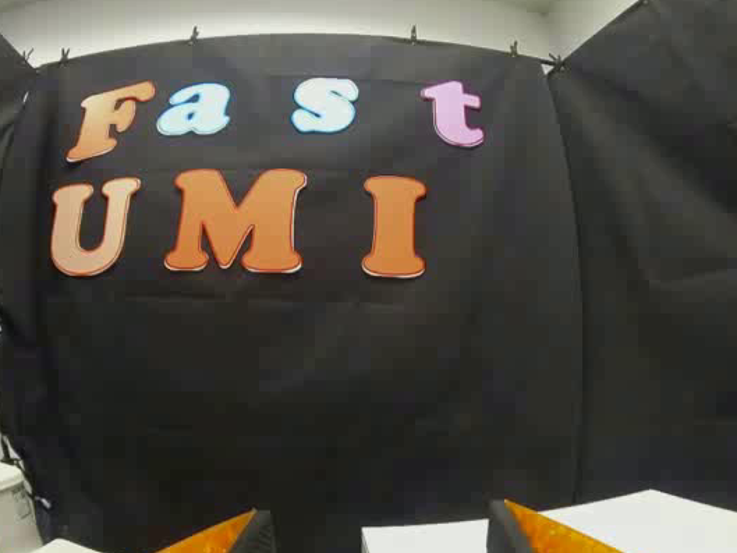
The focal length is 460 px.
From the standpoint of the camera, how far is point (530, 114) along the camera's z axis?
138.0cm

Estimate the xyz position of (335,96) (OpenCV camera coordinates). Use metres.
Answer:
(-0.106, -0.641, 1.313)

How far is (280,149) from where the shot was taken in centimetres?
126.1

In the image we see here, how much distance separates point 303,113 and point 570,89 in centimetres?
91.0

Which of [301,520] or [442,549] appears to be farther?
[301,520]

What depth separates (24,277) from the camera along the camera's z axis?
3.676ft

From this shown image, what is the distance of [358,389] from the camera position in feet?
3.750

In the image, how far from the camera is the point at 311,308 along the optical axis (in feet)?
3.865

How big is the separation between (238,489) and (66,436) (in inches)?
23.06

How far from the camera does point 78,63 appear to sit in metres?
1.288

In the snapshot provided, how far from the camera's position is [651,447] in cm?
96.7

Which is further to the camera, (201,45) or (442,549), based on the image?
(201,45)

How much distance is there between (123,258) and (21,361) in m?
0.525

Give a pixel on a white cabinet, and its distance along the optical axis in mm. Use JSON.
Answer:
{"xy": [705, 543], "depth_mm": 388}

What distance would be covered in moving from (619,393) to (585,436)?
0.197 meters

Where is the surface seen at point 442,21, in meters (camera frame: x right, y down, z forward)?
(0.272, -1.176, 1.533)

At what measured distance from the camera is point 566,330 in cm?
122.8
